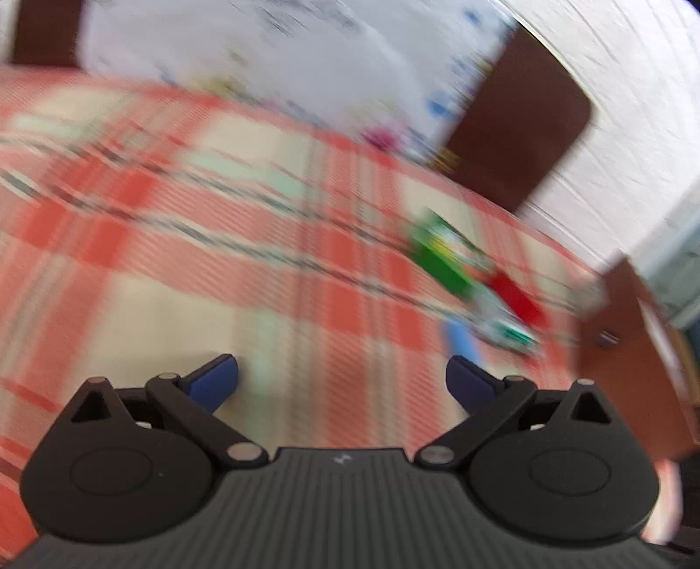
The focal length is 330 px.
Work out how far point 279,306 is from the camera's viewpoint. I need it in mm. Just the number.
182
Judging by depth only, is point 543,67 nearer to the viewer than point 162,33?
No.
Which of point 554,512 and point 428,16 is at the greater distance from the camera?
point 428,16
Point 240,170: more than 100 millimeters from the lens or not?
Yes.
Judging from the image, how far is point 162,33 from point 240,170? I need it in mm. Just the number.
210
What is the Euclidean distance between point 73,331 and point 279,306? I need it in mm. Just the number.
116
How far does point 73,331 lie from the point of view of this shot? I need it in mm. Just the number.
118
